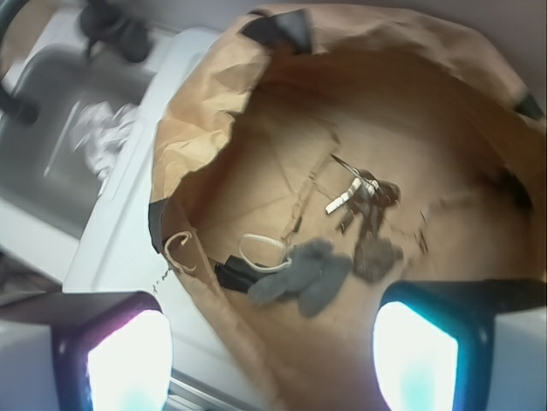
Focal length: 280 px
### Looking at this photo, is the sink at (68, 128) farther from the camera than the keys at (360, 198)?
Yep.

